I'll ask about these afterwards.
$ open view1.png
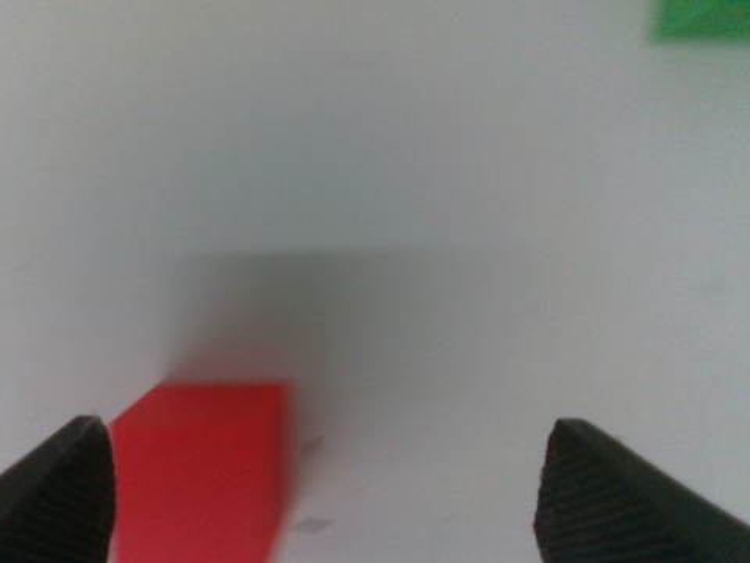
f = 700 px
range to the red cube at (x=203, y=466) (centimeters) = 19.2
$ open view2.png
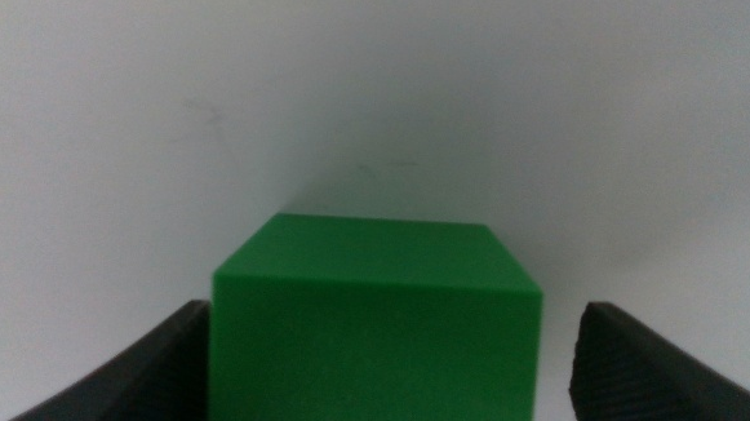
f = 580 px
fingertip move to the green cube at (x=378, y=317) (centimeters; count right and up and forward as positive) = [-0.4, +2.3, -2.4]
